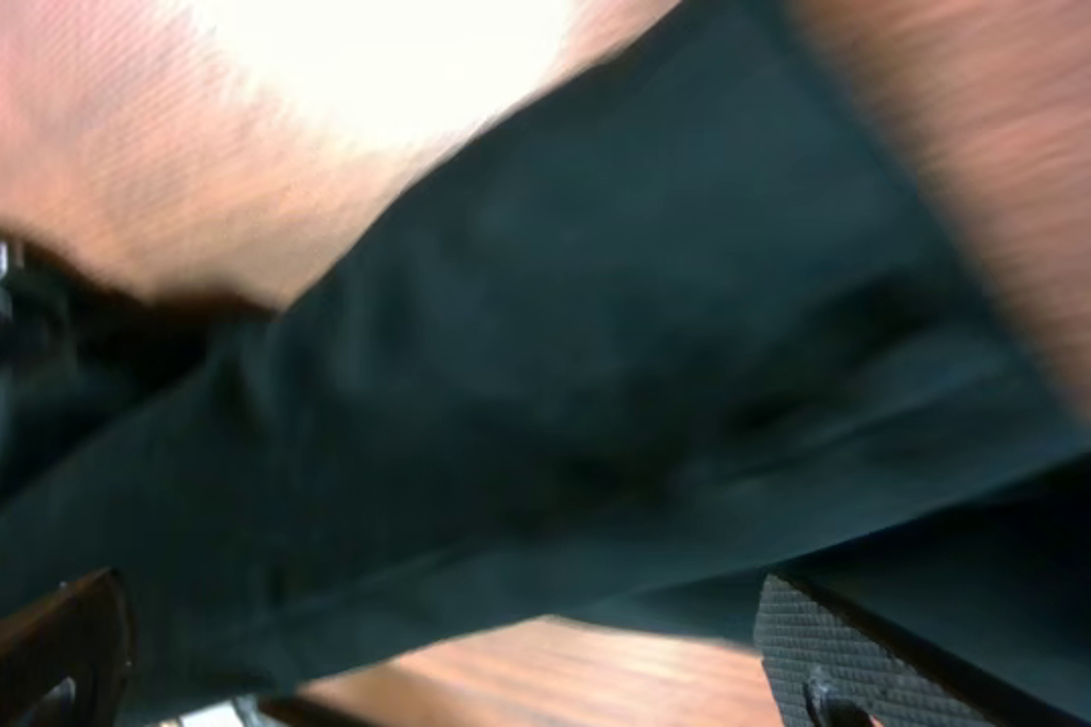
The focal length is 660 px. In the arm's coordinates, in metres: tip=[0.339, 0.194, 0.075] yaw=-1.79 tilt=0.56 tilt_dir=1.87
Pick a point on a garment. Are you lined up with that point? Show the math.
Garment: pixel (651, 366)
Where the gripper would land: (624, 323)
Gap right in the picture ≈ 0.008 m
Gap up in the picture ≈ -0.007 m
Picture right, in the arm's axes = (cos(yaw), sin(yaw)) = (cos(-1.79), sin(-1.79)) = (-0.217, -0.976)
Picture up, in the arm's axes = (-sin(yaw), cos(yaw)) = (0.976, -0.217)
Move = gap right × picture right + gap up × picture up = 0.008 × (-0.217, -0.976) + (-0.007) × (0.976, -0.217) = (-0.009, -0.006) m
New position = tip + move = (0.339, 0.194) + (-0.009, -0.006) = (0.330, 0.188) m
Distance to move = √((-0.009)² + (-0.006)²) = 0.011 m
Lined up (within 0.02 m)? 0.011 < 0.02, so yes
